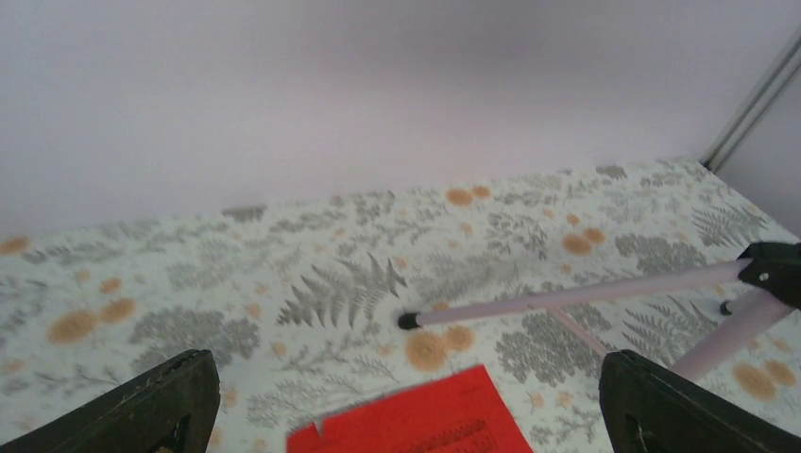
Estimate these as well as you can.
Viewing this image upside down (turned, not mirrored), which side of the stand leg located at [760, 311] is the red page located at [449, 417] on, right or left?
right
Reading the image from its top edge downward, does the stand leg located at [760, 311] come before the red page located at [449, 417]?
yes
If this photo were flipped vertically, which side of the red page located at [449, 417] would the stand leg located at [760, 311] appear on, right or left?
right
